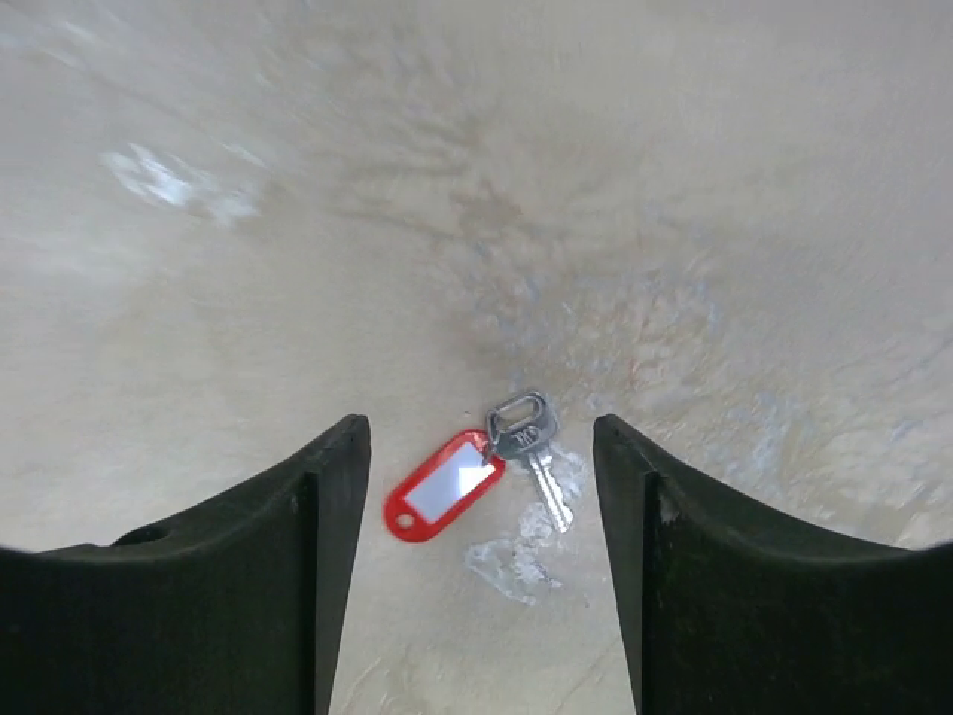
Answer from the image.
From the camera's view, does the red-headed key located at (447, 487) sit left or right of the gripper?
left

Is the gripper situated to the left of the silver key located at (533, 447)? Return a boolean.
true

